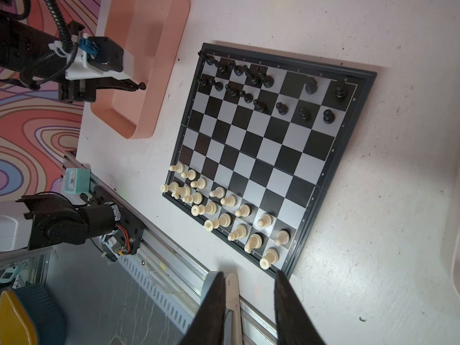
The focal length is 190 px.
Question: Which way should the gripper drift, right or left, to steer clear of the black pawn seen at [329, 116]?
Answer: left

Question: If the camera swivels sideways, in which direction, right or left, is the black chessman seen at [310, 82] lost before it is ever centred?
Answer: left

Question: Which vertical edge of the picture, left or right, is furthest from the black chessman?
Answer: left

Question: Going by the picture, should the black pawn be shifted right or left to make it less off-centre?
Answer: left

